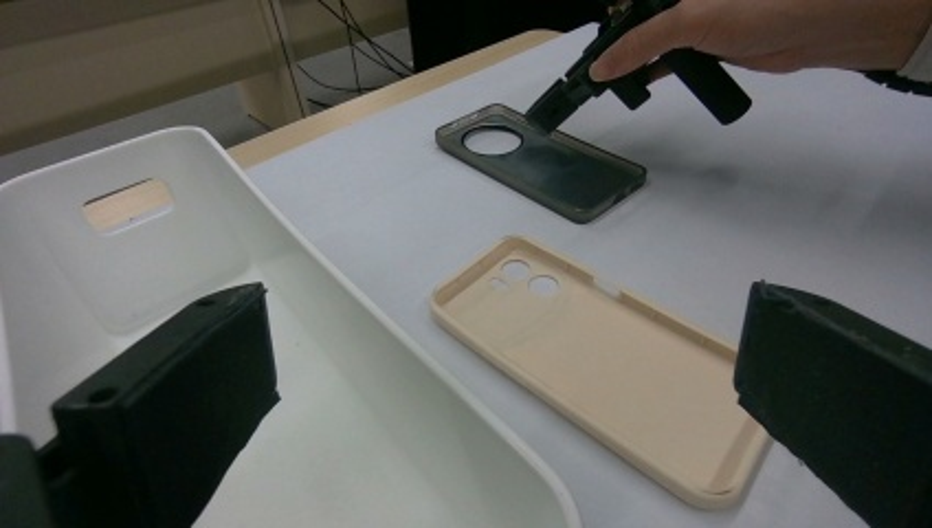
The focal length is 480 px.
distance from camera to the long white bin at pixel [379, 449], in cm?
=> Somewhere near 21.0 cm.
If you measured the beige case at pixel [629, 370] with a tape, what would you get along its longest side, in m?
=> Around 0.169 m, longest side.
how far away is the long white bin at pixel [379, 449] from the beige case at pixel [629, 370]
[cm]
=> Somewhere around 12.5 cm.
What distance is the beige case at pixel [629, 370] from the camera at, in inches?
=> Maybe 9.3 in.
